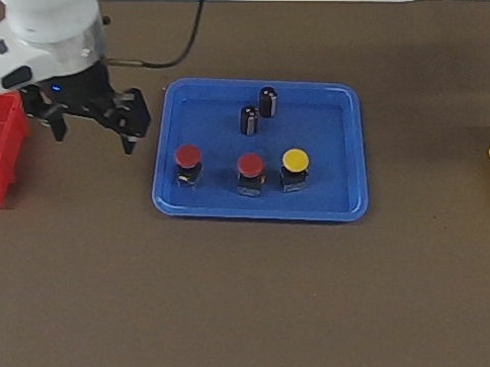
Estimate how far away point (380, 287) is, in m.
0.91
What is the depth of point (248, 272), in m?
0.92
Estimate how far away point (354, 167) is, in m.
1.00
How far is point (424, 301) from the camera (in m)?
0.90
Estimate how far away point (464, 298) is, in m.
0.90
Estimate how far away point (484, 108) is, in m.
1.09
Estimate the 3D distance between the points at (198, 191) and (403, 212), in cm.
32.5
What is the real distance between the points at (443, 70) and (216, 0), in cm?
46.0
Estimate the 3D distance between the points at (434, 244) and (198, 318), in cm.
37.2
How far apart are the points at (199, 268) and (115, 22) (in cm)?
53.3
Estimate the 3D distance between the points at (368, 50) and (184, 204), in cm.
47.1
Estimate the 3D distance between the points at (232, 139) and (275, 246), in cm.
20.4
